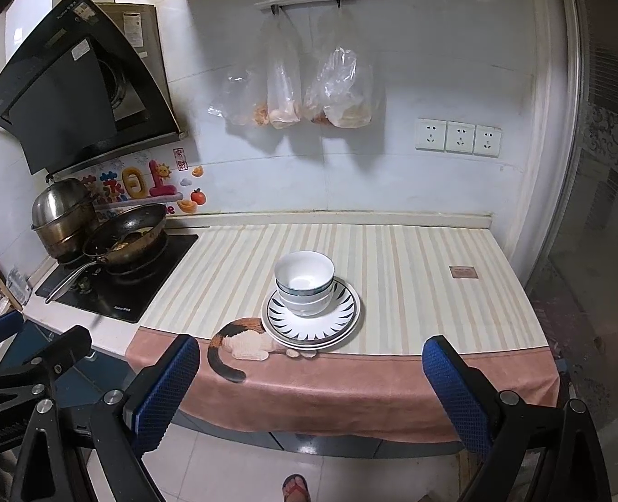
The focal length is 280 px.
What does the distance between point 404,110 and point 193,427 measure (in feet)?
4.803

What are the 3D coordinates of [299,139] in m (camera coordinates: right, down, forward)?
(-0.028, -0.340, 0.813)

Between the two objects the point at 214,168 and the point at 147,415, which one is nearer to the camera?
the point at 147,415

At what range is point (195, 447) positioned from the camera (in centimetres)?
98.0

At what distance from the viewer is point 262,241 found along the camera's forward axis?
875 millimetres

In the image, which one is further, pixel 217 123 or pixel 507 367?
pixel 217 123

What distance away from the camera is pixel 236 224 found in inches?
39.77

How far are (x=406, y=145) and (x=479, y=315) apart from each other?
20.70 inches

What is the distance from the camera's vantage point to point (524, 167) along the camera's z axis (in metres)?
0.721

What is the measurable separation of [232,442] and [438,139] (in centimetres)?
142.6

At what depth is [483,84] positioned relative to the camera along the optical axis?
60.3 centimetres

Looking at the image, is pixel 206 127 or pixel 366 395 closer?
pixel 366 395

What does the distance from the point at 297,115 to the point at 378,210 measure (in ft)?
1.429

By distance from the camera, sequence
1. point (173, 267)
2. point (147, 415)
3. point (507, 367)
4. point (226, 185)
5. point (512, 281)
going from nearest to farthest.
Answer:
point (147, 415) → point (507, 367) → point (512, 281) → point (173, 267) → point (226, 185)

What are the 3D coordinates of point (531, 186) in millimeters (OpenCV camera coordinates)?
(707, -211, 677)

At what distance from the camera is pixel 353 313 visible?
22.90 inches

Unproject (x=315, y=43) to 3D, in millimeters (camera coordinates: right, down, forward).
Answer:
(16, -550, 602)

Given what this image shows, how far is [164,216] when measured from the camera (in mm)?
769

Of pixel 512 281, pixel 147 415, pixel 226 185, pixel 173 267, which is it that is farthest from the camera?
pixel 226 185

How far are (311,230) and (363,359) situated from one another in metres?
0.490

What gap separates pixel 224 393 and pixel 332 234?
562 mm

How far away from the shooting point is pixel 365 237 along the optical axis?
85.8cm

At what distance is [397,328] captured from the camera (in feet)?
1.860
